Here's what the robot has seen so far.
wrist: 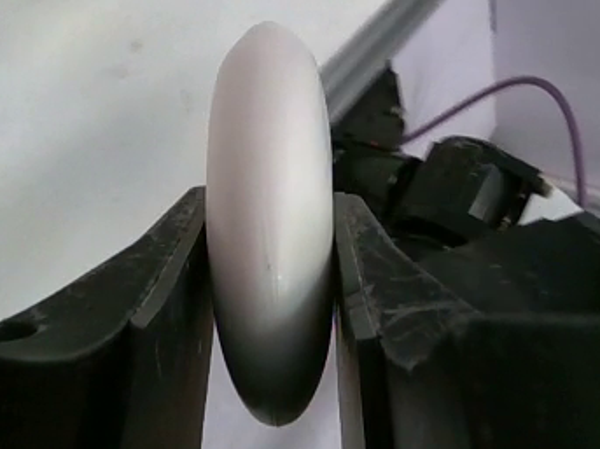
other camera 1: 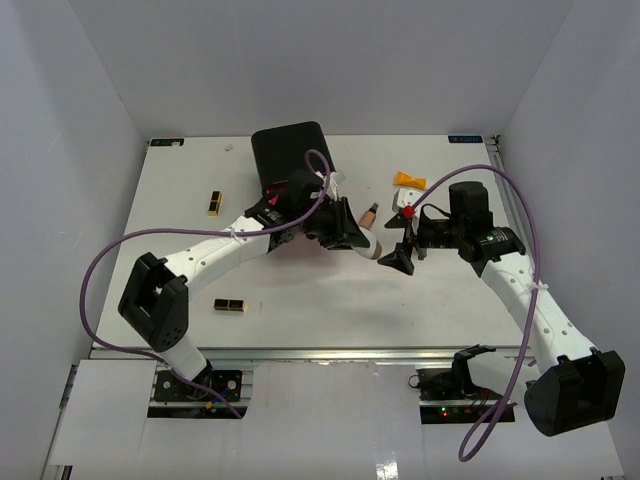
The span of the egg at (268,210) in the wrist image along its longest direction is 7 centimetres.
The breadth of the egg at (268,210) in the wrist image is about 2 centimetres.
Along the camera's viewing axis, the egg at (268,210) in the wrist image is 11 centimetres out.
